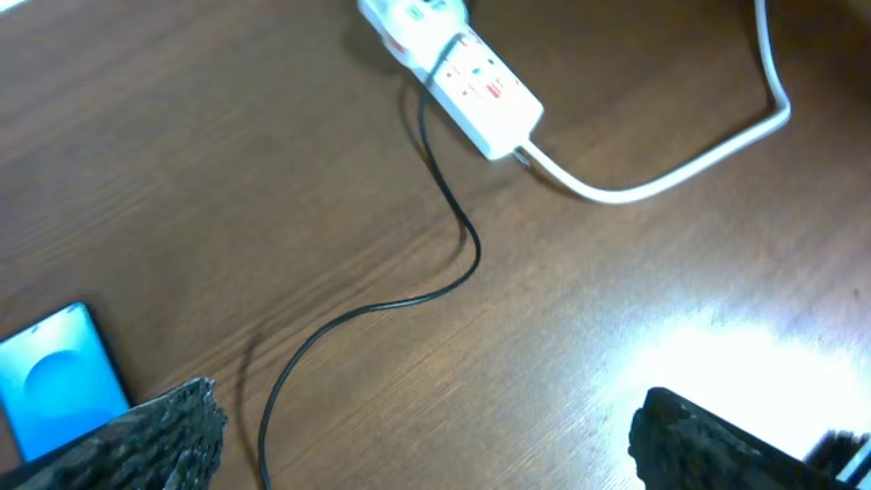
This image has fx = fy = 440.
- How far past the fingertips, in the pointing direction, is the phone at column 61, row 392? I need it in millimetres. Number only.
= 169
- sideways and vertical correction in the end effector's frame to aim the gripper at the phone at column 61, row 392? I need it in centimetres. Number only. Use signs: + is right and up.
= (-26.8, -15.8)
